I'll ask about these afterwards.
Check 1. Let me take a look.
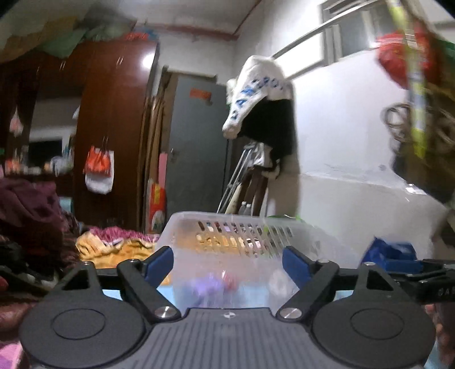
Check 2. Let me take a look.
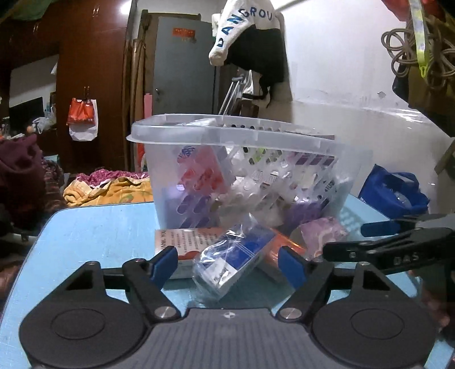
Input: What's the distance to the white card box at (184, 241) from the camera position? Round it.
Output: I'd estimate 0.2 metres.
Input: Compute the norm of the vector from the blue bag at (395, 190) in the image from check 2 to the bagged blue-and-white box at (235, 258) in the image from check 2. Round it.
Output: Just about 0.7 metres.
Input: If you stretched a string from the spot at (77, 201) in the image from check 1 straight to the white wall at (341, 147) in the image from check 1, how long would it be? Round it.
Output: Somewhere around 2.5 metres.
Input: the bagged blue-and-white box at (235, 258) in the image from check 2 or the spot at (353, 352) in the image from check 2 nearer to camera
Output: The spot at (353, 352) in the image from check 2 is nearer the lens.
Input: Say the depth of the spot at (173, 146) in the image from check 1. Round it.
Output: About 2.5 metres.
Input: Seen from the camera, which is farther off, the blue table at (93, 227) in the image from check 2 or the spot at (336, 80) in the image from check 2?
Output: Farther: the spot at (336, 80) in the image from check 2
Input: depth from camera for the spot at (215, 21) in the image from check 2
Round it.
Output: It's about 1.2 metres away.
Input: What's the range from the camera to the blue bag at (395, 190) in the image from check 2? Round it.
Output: Close to 0.6 metres.
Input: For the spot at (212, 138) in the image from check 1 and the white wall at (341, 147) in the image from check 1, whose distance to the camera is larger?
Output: My answer is the spot at (212, 138) in the image from check 1.
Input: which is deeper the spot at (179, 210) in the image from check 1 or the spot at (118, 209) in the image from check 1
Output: That's the spot at (179, 210) in the image from check 1.
